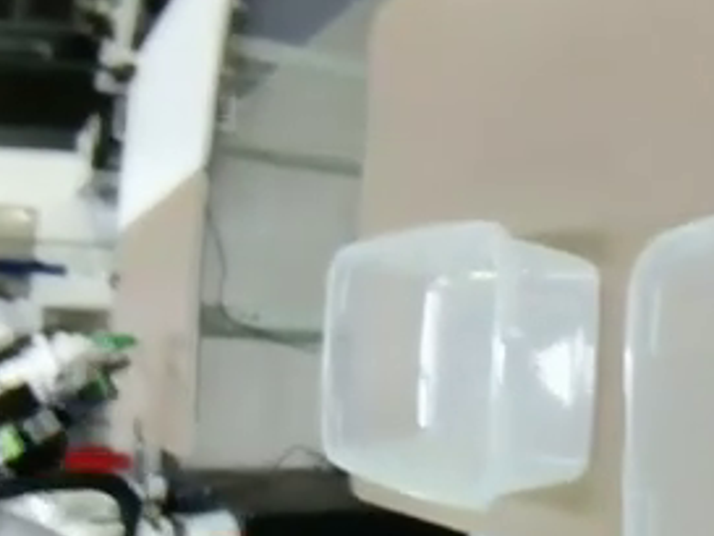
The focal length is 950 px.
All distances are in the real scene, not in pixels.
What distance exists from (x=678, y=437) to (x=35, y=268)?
531.5 centimetres

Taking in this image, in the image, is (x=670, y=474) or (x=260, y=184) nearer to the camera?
(x=670, y=474)

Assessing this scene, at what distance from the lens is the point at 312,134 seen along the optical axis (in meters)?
3.187

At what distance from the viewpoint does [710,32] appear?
611 mm

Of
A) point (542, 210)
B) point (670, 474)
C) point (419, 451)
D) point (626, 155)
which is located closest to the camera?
point (670, 474)

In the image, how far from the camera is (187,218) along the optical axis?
7.528 feet

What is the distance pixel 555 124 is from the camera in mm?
778

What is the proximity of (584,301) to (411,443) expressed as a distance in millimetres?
316

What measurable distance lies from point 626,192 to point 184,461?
1.747 metres

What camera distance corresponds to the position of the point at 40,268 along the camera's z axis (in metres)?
5.417

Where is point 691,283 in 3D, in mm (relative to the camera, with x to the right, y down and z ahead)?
(187, 6, 513)

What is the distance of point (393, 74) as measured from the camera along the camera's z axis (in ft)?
3.640

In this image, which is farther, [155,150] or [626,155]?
[155,150]

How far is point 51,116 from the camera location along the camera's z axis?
5.439m

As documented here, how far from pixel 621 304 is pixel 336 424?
465 millimetres

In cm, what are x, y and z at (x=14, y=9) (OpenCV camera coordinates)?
(-206.6, -157.9, 533.0)

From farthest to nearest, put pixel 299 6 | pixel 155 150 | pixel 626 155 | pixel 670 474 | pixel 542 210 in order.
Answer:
pixel 299 6 → pixel 155 150 → pixel 542 210 → pixel 626 155 → pixel 670 474

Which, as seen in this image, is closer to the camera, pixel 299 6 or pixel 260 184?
pixel 260 184

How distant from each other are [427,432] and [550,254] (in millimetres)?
276

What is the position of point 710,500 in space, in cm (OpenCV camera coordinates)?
(20.9, 13.6, 52.4)

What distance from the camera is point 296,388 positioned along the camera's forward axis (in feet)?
9.349

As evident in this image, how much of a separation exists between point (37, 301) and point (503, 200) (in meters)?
4.988

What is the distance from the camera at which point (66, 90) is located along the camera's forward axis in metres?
5.460
